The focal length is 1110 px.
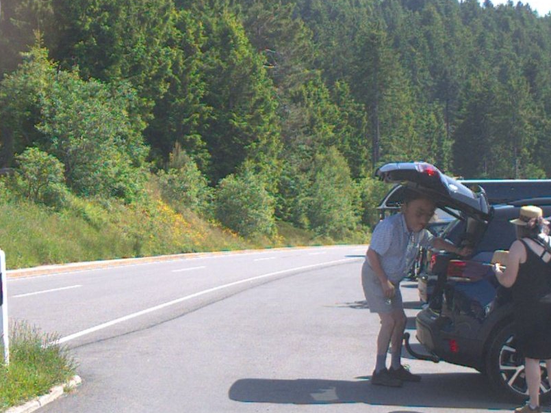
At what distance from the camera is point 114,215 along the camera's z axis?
53.3 meters

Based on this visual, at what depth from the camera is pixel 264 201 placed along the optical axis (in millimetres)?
73025

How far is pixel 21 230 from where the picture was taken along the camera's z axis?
3993 centimetres

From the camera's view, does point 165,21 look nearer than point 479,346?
No

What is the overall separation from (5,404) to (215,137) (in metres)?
71.4

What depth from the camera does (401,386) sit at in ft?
33.2

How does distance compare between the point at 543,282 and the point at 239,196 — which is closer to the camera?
the point at 543,282

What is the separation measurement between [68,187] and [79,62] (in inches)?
503

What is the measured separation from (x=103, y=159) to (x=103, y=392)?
44932mm

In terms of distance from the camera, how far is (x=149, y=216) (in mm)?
58301

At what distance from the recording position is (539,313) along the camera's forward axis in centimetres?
864

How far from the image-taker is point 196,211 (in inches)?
2808

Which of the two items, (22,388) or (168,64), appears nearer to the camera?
(22,388)

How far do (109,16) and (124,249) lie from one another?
1879 cm

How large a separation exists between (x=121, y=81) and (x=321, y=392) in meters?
52.8

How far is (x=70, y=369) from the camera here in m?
9.59

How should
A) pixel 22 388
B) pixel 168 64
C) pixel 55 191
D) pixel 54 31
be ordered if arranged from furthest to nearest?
pixel 168 64
pixel 54 31
pixel 55 191
pixel 22 388

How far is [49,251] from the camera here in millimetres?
40416

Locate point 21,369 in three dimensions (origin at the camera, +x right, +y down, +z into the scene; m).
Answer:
(-2.03, 1.25, 8.71)

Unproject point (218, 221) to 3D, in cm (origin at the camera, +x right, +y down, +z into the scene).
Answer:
(-371, 96, 7195)

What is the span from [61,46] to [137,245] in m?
15.5

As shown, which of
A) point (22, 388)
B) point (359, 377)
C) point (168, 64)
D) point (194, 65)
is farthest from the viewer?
point (194, 65)

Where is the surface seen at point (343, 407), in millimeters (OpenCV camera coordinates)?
(538, 1529, 8864)
